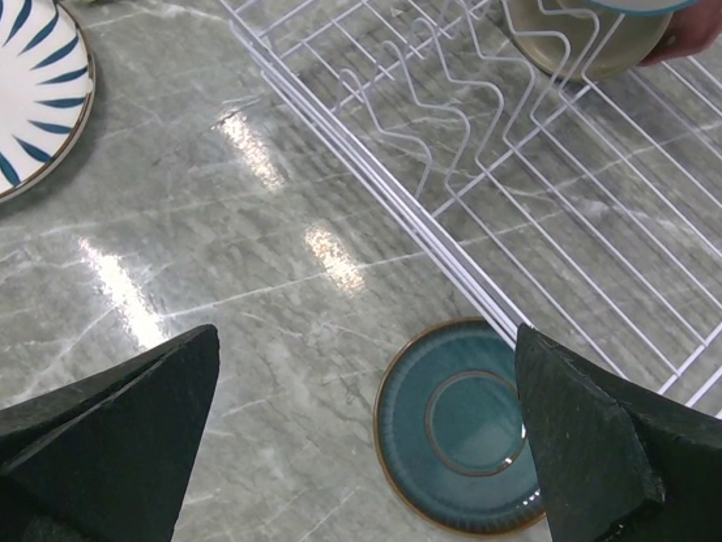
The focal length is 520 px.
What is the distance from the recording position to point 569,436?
0.101 meters

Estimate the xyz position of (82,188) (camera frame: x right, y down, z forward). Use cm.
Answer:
(-21.0, -6.2, 39.5)

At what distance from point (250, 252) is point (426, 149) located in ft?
0.509

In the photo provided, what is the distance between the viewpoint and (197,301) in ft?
1.222

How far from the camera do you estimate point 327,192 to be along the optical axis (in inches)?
15.49

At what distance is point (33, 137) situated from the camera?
15.55 inches

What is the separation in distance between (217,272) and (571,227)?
26.7 centimetres

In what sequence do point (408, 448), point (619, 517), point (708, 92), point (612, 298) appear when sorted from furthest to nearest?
point (708, 92), point (612, 298), point (408, 448), point (619, 517)

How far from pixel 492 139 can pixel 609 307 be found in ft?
0.516

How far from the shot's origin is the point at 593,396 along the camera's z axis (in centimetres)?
9.0

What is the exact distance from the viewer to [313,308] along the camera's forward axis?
1.216ft

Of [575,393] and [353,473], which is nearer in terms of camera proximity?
[575,393]

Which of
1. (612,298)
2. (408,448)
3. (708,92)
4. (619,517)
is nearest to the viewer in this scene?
(619,517)

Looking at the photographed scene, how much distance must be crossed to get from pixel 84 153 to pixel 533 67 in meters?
0.367

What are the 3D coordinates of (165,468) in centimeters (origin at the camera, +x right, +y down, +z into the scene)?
(-4.3, 4.4, 11.5)

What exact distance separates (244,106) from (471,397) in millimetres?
283

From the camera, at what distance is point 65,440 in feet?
0.264

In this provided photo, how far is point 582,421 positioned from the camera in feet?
0.311

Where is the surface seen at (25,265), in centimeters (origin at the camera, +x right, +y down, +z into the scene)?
(-24.4, -0.4, 38.0)

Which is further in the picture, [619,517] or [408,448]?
[408,448]

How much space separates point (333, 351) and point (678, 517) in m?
0.306

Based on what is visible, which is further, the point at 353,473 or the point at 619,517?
the point at 353,473

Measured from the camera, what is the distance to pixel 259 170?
1.307 ft
